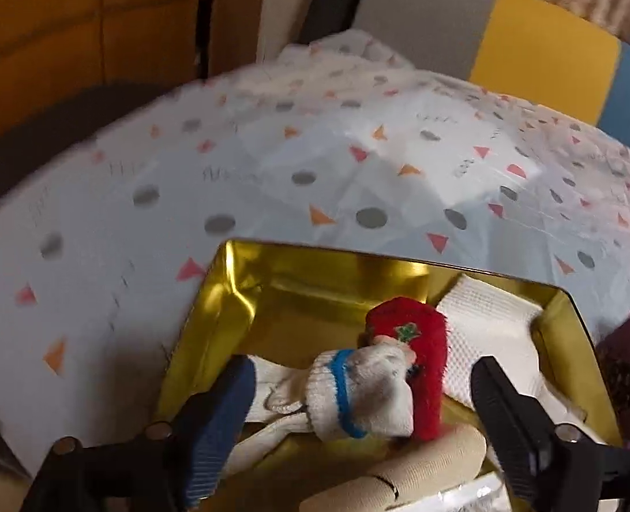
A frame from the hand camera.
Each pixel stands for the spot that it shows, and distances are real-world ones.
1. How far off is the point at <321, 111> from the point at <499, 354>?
Measured in 3D, the distance from the point at <499, 354> to the point at <321, 111> is 412 millimetres.
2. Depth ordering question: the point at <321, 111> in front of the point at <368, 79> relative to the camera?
yes
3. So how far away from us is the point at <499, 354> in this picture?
From the lens, the point at <499, 354> is about 231 millimetres away.
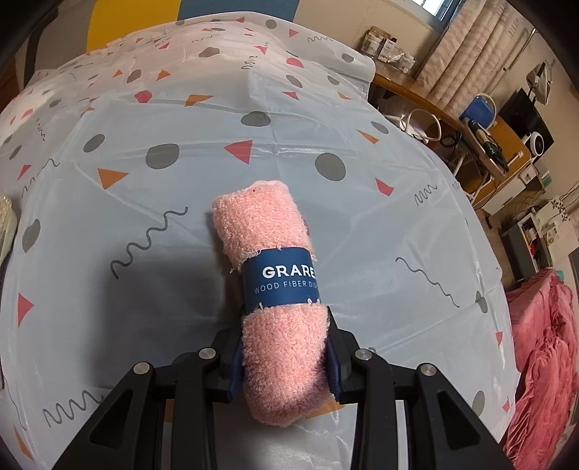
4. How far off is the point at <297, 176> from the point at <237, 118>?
Measured in 3D, the distance from the point at <237, 118> to the point at <297, 176> is 98 millimetres.
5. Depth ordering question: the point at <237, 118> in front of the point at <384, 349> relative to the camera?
no
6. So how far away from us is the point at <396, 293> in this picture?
From the lens, the point at <396, 293> is about 155 millimetres away.
